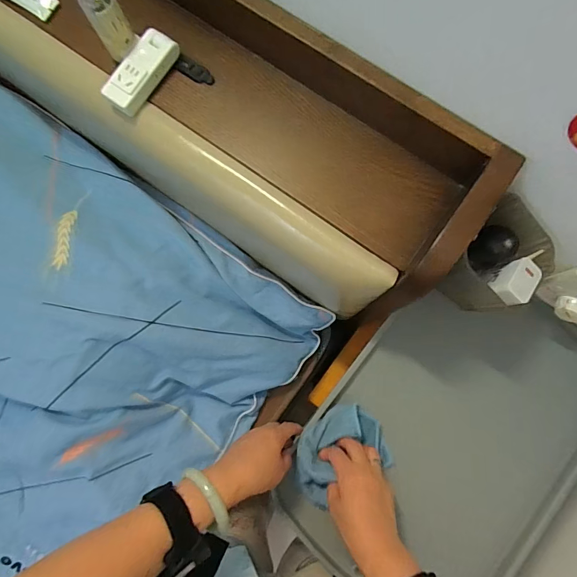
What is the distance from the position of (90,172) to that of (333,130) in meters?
0.409

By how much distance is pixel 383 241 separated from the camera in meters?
0.395

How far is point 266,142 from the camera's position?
418 mm

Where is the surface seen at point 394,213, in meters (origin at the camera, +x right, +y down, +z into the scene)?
(0.110, -0.078, 0.399)

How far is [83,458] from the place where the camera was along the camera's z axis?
1.938ft

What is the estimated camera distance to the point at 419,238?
393 mm

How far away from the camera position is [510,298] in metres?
0.384

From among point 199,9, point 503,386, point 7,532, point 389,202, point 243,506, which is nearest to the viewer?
point 389,202

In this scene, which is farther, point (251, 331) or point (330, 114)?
point (251, 331)

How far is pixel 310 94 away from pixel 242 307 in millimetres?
323

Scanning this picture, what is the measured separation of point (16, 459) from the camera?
595mm

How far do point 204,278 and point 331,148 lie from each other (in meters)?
0.282

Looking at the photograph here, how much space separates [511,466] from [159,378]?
51.7cm

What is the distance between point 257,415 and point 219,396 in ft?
0.257

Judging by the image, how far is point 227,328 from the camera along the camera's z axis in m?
0.606

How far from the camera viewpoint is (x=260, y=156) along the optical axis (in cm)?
41.8

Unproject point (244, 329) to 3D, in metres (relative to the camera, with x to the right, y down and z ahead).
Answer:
(-0.070, 0.065, 0.617)

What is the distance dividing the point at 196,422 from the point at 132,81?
497 millimetres

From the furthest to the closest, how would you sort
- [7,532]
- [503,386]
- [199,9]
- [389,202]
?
[7,532] > [503,386] > [199,9] > [389,202]

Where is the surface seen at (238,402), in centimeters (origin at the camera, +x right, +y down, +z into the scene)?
(-8.3, 18.9, 64.0)

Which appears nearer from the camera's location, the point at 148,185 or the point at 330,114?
the point at 330,114

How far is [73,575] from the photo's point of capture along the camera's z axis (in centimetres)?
28.1

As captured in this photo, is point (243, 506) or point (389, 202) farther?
point (243, 506)
